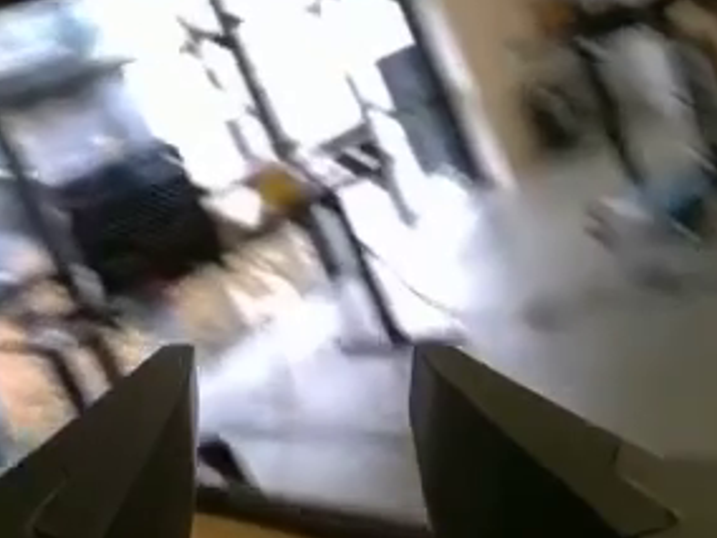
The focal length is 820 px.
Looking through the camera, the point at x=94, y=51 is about 13.5 feet away.
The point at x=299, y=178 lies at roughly 11.0 feet from the camera.
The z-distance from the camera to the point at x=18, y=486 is 0.2 feet.
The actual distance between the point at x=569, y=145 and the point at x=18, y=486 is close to 20.6 feet.
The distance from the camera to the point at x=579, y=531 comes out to 0.2 feet.
